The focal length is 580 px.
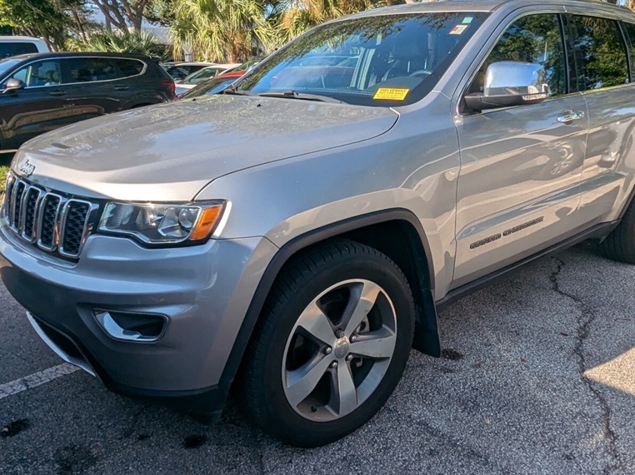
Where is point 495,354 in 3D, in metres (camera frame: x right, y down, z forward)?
(0.99, 0.65, 3.20)

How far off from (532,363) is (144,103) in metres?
8.40

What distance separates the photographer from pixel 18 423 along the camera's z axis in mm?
2625

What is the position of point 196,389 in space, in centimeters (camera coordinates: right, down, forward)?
(-43, 54, 207)

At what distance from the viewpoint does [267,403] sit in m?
2.20

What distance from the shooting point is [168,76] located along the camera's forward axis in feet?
34.0

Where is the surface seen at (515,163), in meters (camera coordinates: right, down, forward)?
(1.02, -0.38, 2.94)

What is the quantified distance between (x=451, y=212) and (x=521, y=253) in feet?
2.63

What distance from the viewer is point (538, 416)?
2670 mm

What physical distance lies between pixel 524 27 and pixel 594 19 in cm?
98

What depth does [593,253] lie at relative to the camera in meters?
4.71

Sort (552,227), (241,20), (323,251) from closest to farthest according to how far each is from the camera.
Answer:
(323,251) < (552,227) < (241,20)

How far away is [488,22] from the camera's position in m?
2.92

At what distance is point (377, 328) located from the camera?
8.44ft

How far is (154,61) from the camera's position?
10216mm

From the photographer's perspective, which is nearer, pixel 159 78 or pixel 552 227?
pixel 552 227

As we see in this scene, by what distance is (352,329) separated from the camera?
7.98 feet

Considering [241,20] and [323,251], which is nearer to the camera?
[323,251]

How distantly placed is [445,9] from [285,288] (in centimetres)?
201

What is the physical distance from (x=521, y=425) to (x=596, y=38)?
8.61 ft

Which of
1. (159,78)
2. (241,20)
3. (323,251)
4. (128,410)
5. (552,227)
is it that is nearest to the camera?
(323,251)

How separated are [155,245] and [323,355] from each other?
0.83m
